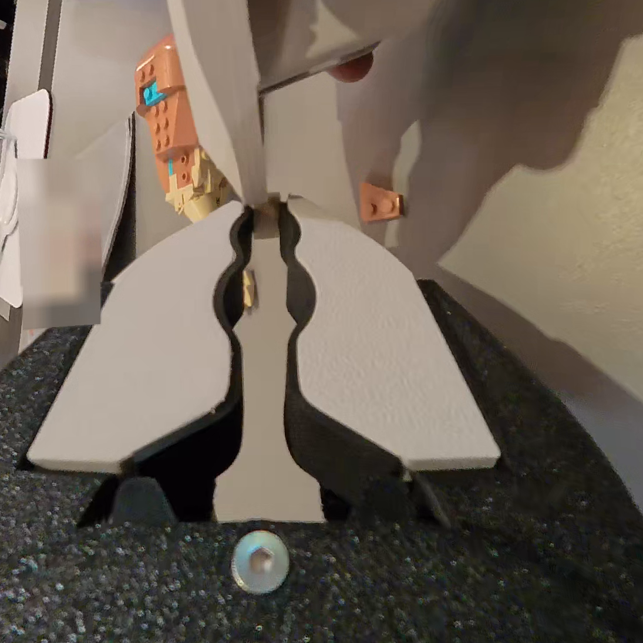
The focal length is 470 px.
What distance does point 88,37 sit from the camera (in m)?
0.353

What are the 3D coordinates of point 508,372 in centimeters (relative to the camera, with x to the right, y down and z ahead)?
(2.9, 0.6, 8.3)

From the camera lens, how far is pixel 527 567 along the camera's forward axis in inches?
2.43

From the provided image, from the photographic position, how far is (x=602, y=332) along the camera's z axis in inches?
5.32

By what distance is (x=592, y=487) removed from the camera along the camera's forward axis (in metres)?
0.070

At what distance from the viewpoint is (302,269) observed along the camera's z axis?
98 millimetres

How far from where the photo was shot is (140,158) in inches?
11.63

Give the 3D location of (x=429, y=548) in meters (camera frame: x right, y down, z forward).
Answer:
(0.011, 0.023, 0.058)

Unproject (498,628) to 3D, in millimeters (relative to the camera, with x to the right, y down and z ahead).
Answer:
(16, 28, 53)

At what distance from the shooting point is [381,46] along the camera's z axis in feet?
0.559

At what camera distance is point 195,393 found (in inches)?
2.90

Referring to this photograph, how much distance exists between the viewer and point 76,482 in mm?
63
